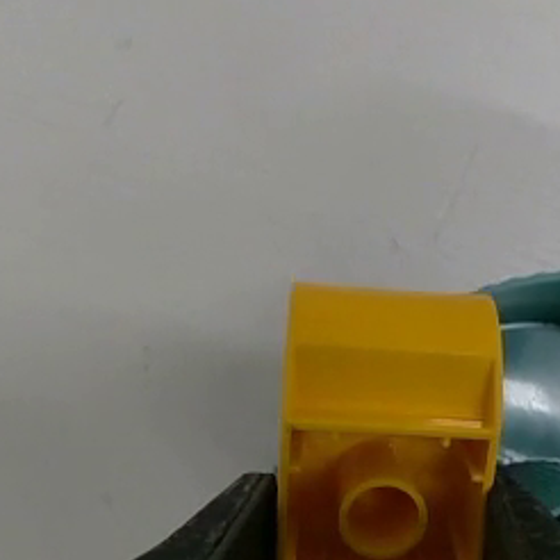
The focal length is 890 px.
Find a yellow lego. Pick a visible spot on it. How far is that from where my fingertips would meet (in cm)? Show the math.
Where the fingertips would meet: at (376, 492), depth ~ 14.9 cm
Yellow lego: at (392, 372), depth ~ 12.7 cm
Ahead = object depth - fingertip depth = 12.7 - 14.9 = -2.2 cm
Right of the fingertips ~ 0.3 cm
Down from the fingertips ~ -1.9 cm
Distance = sqrt(ahead**2 + right**2 + down**2) = sqrt((-2.2)**2 + 0.3**2 + (-1.9)**2) = 2.9 cm
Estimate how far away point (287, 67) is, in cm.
28.0
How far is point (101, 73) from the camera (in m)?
0.277
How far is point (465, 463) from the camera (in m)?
0.134
